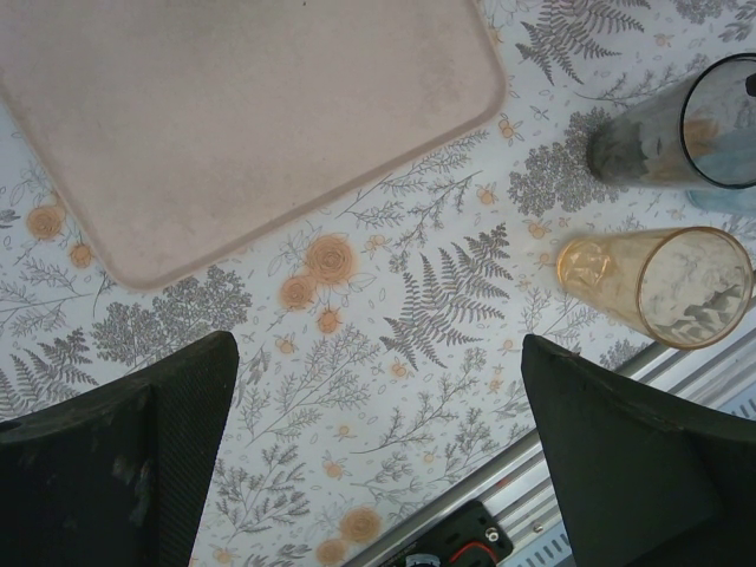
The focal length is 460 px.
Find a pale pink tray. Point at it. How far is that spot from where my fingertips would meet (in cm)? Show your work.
Where the fingertips would meet: pixel (377, 342), depth ≈ 14.9 cm
Pale pink tray: pixel (187, 124), depth ≈ 38.7 cm
Forward = object depth - fingertip depth = 38.7 - 14.9 = 23.8 cm
Right of the fingertips ≈ -15.8 cm
Down from the fingertips ≈ -15.3 cm
Distance = sqrt(forward^2 + right^2 + down^2) = sqrt(23.8^2 + (-15.8)^2 + (-15.3)^2) = 32.4 cm
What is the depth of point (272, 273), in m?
0.414
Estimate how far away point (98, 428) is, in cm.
7.7
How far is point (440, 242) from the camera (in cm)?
42.4
